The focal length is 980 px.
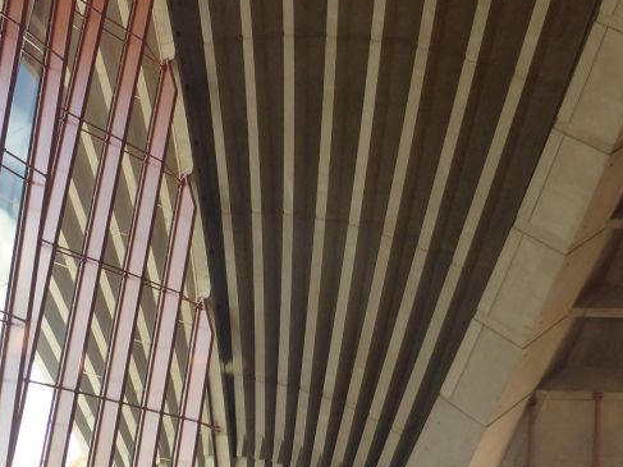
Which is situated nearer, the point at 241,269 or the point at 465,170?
the point at 465,170

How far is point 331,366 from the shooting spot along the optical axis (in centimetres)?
1818

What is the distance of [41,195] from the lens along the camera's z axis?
17.2 meters

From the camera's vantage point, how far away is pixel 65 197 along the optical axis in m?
18.0

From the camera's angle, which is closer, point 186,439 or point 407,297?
point 407,297

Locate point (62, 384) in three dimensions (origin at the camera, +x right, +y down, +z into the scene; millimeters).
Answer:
(-4711, 2856, 18531)

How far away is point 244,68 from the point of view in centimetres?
1798

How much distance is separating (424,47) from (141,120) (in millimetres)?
7460

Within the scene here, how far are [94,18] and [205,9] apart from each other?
2116 mm

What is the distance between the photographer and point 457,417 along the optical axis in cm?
1638

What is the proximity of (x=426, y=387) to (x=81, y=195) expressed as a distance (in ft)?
31.0

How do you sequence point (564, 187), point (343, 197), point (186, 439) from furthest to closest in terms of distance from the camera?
1. point (186, 439)
2. point (343, 197)
3. point (564, 187)

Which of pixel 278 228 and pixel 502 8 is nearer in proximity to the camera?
pixel 502 8

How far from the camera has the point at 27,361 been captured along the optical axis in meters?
17.0

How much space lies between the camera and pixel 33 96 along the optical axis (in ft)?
57.3

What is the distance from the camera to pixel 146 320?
71.6 ft

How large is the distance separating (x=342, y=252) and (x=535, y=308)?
415 cm

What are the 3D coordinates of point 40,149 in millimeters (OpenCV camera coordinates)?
(-4757, -1480, 17285)

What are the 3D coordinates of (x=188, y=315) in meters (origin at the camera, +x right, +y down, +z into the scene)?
(-2.70, 1.80, 21.52)

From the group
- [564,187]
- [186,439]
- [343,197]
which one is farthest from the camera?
[186,439]

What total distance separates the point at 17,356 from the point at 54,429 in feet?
6.93

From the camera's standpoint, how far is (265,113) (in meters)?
18.5

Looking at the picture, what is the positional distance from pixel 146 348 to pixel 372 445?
667 centimetres
